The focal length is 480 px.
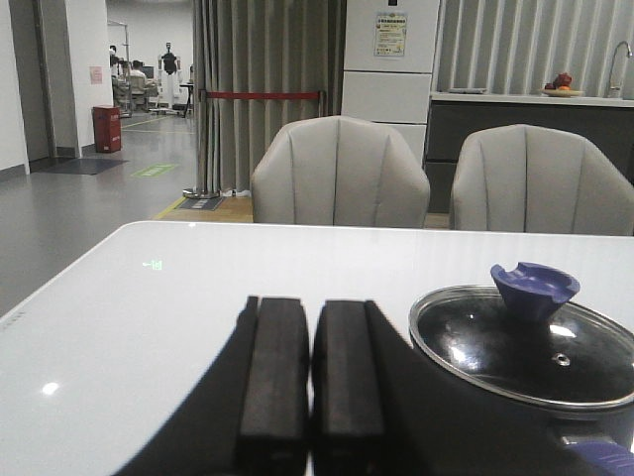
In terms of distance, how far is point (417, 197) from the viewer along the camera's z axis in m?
1.281

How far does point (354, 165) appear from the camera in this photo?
1.380m

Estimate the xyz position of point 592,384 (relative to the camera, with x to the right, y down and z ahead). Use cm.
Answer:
(17.4, 10.6, 31.0)

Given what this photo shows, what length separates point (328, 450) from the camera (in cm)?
7.6

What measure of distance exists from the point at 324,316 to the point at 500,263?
0.730 metres

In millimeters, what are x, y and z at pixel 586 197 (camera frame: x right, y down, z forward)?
(715, -48, 1302)

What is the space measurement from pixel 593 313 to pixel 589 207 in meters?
1.024

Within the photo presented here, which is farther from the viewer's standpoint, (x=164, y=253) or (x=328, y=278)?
(x=164, y=253)

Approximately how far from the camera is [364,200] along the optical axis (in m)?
1.371

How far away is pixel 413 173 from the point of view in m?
1.300

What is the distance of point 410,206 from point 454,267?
55.8 centimetres

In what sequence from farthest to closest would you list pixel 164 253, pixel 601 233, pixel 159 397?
pixel 601 233 > pixel 164 253 > pixel 159 397

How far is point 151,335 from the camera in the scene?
523 mm

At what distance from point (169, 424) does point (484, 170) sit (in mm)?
1358

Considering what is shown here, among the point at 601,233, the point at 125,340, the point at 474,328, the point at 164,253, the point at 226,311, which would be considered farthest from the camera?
the point at 601,233

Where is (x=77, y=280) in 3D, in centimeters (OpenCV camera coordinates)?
(-31.9, 8.5, 65.1)

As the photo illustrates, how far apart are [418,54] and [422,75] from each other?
13.4cm

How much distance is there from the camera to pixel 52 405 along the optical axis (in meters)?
0.409

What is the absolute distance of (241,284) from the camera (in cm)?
65.8

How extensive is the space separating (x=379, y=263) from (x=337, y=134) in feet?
2.363

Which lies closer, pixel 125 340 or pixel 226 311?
pixel 125 340

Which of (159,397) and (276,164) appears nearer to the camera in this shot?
(159,397)

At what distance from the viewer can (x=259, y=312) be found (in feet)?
0.338
